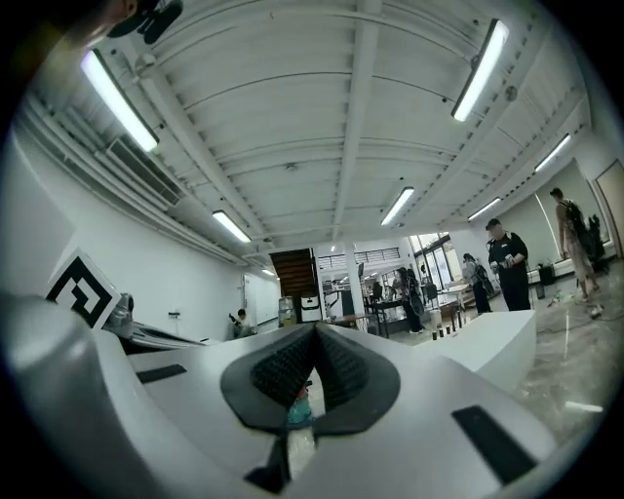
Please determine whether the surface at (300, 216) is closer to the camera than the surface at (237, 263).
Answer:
yes
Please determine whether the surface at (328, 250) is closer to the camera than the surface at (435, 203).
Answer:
no
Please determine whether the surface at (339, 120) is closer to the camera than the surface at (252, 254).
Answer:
yes
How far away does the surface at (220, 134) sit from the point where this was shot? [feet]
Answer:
3.8 ft
